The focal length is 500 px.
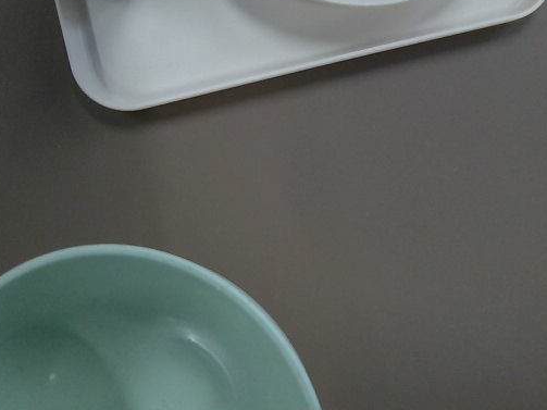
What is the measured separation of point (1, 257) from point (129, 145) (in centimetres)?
10.5

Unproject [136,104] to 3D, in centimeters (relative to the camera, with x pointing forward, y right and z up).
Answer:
(30.7, -8.4, 6.1)

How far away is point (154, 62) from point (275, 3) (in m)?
0.084

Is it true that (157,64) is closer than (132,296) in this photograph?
No

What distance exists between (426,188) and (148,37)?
0.654 ft

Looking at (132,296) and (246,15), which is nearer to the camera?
(132,296)

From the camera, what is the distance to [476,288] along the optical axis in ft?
1.042

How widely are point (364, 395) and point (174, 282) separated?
19.3 cm

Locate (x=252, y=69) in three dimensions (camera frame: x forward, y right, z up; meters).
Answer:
(0.313, -0.013, 0.085)

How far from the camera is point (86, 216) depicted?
12.37 inches

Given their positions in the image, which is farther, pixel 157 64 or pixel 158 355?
pixel 157 64

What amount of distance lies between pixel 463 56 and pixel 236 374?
0.809ft

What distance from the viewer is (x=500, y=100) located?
319 mm

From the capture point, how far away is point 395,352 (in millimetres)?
317

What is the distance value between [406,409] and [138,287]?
216mm

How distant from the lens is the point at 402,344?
12.48 inches

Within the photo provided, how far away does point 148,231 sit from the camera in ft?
1.033

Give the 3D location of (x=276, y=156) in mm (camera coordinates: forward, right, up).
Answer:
(316, 2, 31)

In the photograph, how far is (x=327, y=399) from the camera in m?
0.316

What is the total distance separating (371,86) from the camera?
12.50 inches

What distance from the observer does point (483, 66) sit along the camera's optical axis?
1.045 ft
